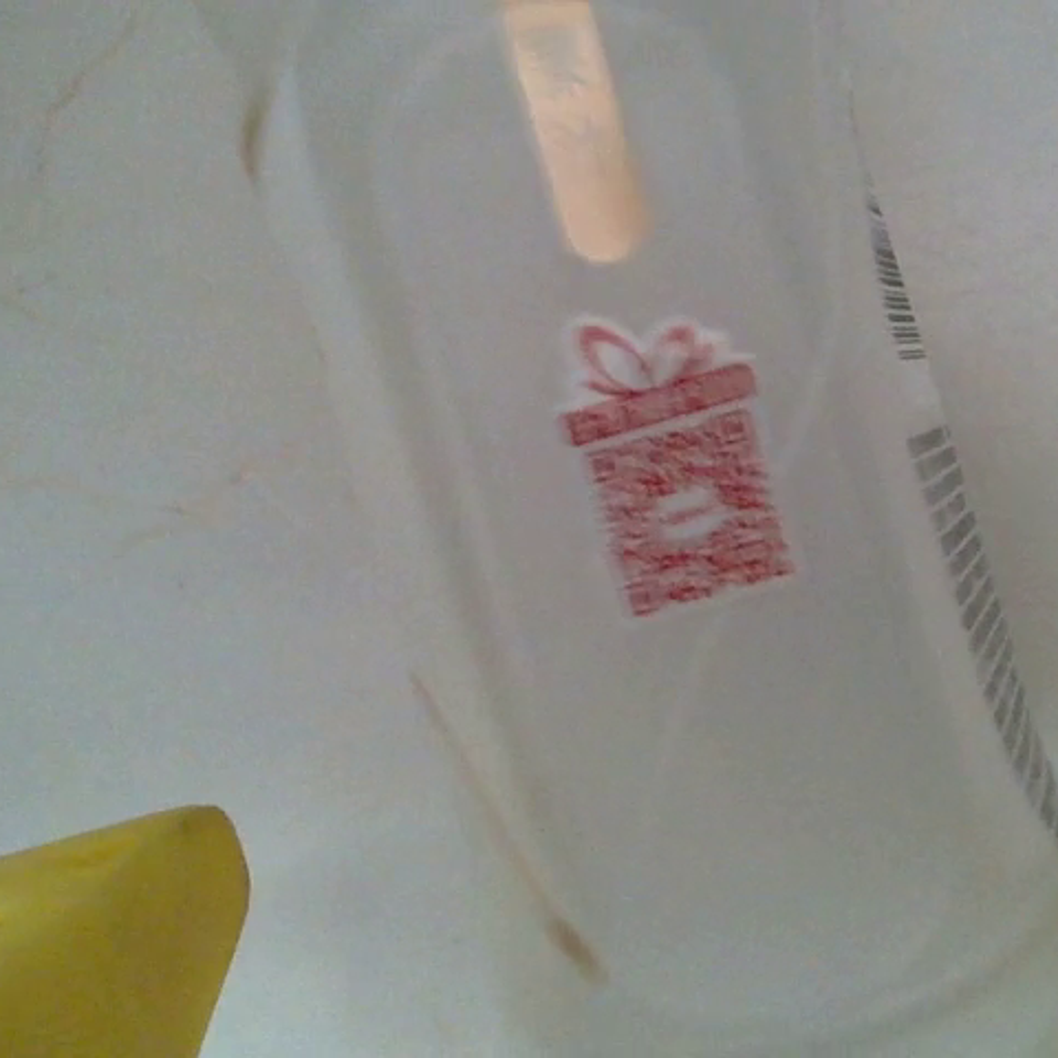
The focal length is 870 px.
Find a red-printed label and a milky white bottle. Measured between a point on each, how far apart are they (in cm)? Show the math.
Red-printed label: at (662, 428), depth ≈ 12.0 cm
Milky white bottle: at (583, 230), depth ≈ 12.3 cm
Gap in the image plane ≈ 3.1 cm
Depth gap = 12.3 - 12.0 = 0.3 cm
Distance = √(gap in the image plane² + depth gap²) = √(3.1² + 0.3²) = 3.1 cm
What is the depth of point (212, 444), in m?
0.149
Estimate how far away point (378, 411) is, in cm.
13.6
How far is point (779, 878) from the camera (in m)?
0.127
